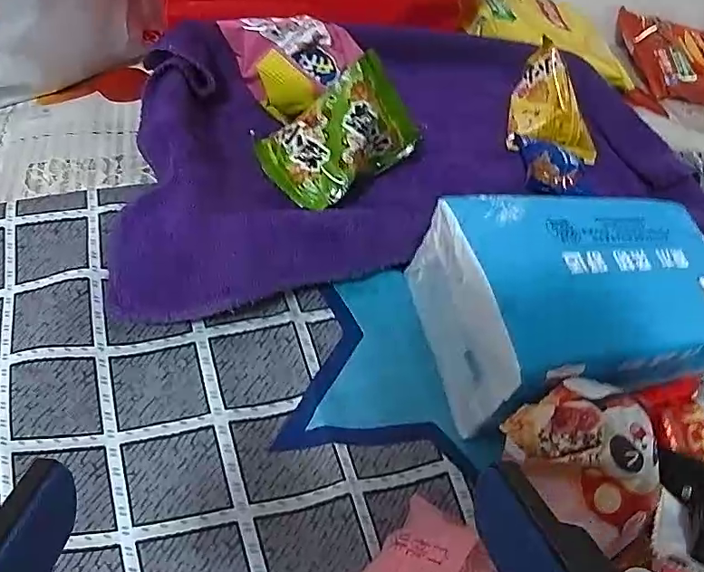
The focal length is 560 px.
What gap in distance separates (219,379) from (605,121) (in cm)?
34.7

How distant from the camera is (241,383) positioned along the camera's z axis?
0.706 ft

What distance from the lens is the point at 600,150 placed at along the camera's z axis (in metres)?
0.372

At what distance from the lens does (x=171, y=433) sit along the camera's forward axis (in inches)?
7.69

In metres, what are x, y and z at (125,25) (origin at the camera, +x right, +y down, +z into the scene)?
(-0.152, -0.186, 0.338)

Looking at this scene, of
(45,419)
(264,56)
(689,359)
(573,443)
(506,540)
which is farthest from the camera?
(264,56)

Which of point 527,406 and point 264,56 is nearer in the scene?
point 527,406

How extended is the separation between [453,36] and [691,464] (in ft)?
1.100

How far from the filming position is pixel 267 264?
8.67 inches

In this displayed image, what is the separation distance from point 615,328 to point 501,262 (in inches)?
2.04

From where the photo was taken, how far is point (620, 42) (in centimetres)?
57.5

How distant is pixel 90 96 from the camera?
326 mm

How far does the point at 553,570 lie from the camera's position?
3.04 inches

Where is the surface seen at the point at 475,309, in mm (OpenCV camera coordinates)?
(46, 8, 206)

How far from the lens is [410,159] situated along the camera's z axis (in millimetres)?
323

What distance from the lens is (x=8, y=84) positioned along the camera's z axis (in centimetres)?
29.8

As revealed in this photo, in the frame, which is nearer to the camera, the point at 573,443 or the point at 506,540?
the point at 506,540

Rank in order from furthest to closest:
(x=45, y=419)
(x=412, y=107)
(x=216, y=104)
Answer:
(x=412, y=107) > (x=216, y=104) > (x=45, y=419)

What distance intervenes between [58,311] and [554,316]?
0.198 meters

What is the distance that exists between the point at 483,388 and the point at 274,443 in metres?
0.081

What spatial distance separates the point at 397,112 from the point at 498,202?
8.5cm

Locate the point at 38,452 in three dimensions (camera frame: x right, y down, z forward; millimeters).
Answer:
(-114, 62, 176)

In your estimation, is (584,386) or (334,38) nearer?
(584,386)
